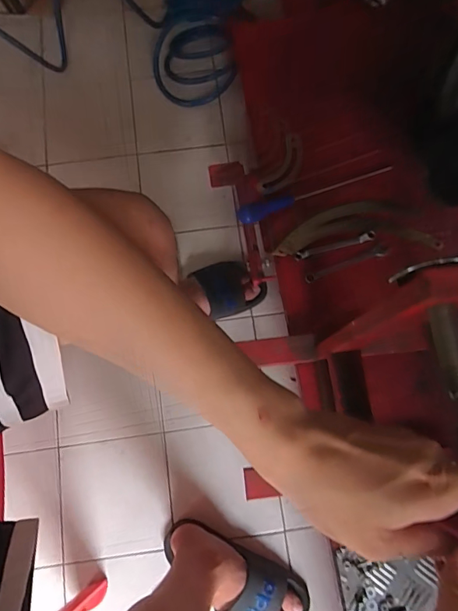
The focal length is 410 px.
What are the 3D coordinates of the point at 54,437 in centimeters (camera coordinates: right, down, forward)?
(-32.4, 24.5, 75.3)

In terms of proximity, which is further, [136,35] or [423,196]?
[136,35]

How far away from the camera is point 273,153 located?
2.197 feet

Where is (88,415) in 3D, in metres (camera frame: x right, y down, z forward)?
(-0.263, 0.207, 0.759)

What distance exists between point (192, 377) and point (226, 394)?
0.02 metres

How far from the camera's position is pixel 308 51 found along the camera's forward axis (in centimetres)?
86.1

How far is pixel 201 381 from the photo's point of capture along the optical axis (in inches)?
9.17

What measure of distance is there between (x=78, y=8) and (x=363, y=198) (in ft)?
2.60

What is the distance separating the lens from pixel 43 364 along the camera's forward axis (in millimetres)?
332

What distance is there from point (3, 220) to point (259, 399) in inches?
7.13

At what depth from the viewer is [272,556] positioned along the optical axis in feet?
2.29

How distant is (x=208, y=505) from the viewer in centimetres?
73.2

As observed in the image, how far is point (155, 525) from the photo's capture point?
72.6 cm

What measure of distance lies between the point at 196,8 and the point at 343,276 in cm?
68.0

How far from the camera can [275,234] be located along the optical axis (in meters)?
0.64

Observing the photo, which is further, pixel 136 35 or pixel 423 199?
pixel 136 35

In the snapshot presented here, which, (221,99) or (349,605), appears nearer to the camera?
(349,605)

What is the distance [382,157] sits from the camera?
664 millimetres

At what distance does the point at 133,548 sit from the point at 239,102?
2.952 feet

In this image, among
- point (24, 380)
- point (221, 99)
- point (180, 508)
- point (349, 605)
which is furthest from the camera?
point (221, 99)

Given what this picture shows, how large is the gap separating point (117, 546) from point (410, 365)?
1.928 ft

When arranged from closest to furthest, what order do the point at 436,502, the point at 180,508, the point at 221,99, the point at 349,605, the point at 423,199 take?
1. the point at 436,502
2. the point at 349,605
3. the point at 423,199
4. the point at 180,508
5. the point at 221,99

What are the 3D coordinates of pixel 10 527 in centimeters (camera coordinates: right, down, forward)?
(-20.2, 20.5, 37.4)
